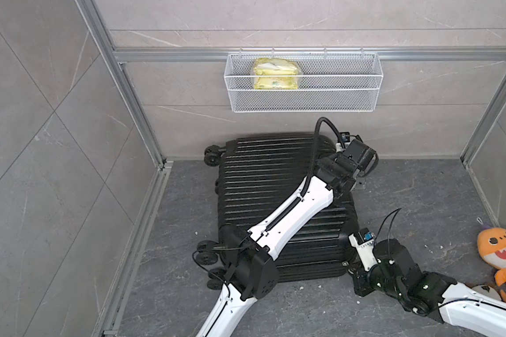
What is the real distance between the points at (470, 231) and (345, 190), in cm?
60.3
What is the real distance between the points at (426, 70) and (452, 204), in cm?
45.6
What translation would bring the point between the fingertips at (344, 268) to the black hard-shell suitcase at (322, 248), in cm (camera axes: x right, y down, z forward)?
-6.2, -6.3, -5.6
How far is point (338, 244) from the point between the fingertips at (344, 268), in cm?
9.2
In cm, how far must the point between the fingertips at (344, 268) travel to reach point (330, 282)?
10.8
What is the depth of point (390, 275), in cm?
65.6
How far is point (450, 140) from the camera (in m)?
1.21
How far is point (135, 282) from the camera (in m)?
0.93
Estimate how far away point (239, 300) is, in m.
0.61
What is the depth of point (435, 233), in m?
1.03
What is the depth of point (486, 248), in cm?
92.5
